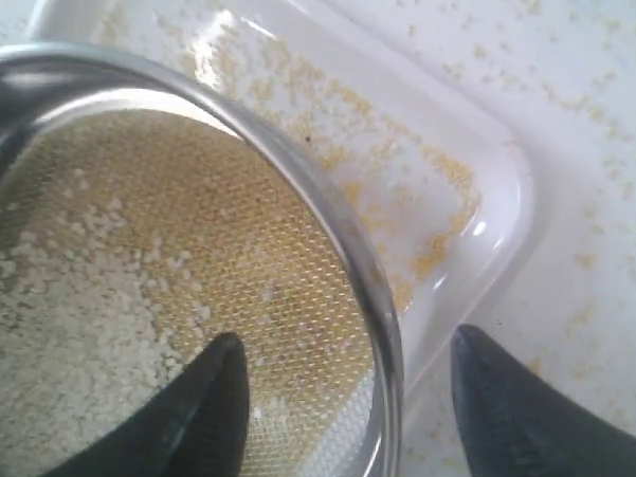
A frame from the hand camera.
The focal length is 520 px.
[request] how far ahead along the gripper direction is the sieve
(1) 9 cm (2) 5 cm
[reply] (1) 9 cm
[request] Is the white tray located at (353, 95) less than 6.8 cm from where the fingers end?
(1) No (2) Yes
[reply] (1) No
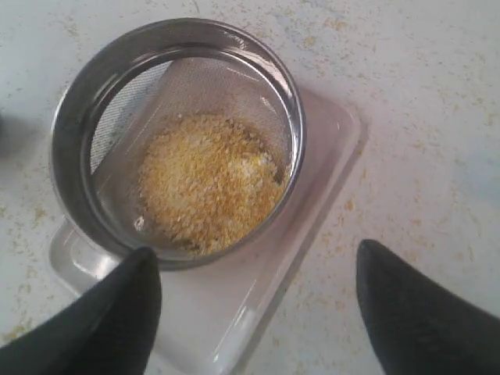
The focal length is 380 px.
[request] how far ahead along the gripper direction is the white tray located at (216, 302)
(1) 28 cm (2) 15 cm
[reply] (2) 15 cm
[request] Is the sieve less than 70 cm from where the fingers end?
(1) Yes (2) No
[reply] (1) Yes
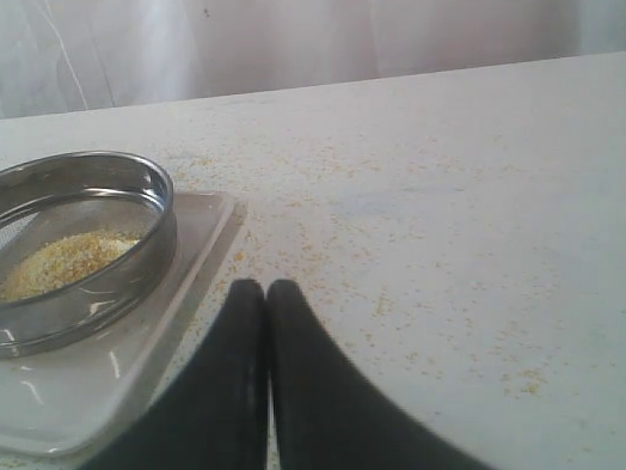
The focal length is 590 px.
[request] how far ahead along the gripper direction is the white tray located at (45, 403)
(1) 28 cm (2) 8 cm (3) 18 cm (4) 12 cm
[reply] (3) 18 cm
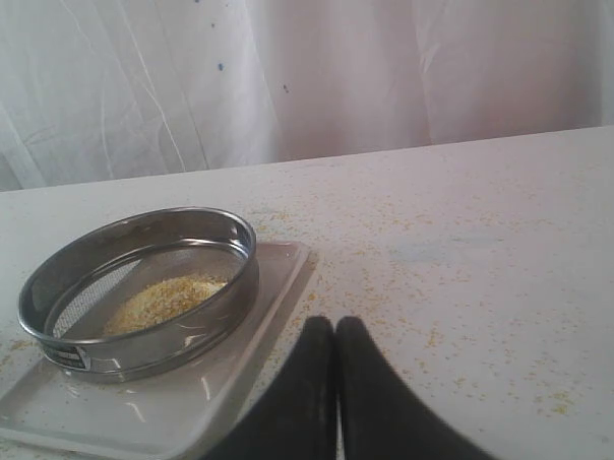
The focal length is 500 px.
[request] how far ahead along the gripper direction is the white tray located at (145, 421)
(1) 28 cm (2) 18 cm (3) 44 cm (4) 12 cm
[reply] (2) 18 cm
